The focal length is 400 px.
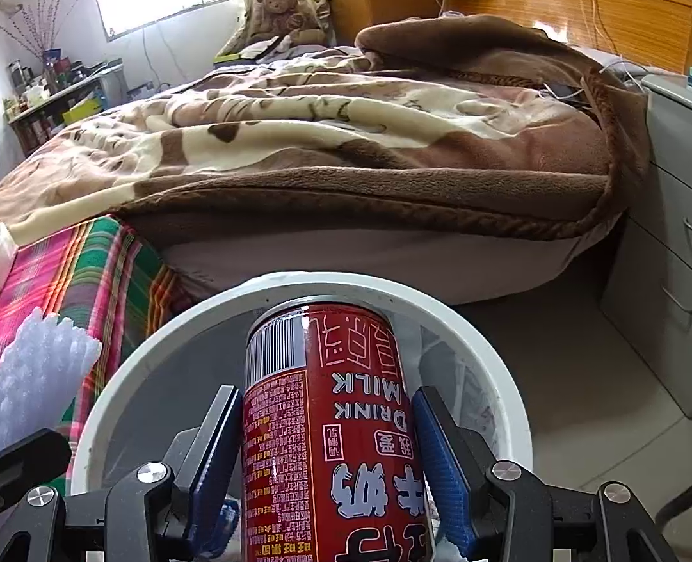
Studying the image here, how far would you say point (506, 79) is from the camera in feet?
2.479

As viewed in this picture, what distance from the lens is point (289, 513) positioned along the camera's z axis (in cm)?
7.6

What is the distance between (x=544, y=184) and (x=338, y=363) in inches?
20.13

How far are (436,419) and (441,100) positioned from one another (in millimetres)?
725

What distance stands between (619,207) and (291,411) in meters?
0.628

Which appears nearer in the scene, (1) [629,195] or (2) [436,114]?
(1) [629,195]

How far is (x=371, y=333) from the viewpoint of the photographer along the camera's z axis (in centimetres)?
11.1

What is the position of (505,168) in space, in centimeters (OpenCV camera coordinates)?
(24.2, -17.2, 54.9)

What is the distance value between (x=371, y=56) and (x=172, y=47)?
1816 millimetres

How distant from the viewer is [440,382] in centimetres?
23.4

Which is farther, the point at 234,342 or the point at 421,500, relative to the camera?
the point at 234,342

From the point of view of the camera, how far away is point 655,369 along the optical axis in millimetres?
662

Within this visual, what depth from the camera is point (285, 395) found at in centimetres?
9.5

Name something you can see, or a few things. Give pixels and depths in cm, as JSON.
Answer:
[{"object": "red metal milk drink can", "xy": [332, 450], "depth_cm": 8.4}]

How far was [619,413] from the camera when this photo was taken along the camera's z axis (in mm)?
629

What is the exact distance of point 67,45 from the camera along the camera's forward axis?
5.812 ft

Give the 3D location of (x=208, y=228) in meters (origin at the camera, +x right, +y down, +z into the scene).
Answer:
(-0.170, -0.067, 0.469)

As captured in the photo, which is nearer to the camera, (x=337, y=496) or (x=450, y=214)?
(x=337, y=496)
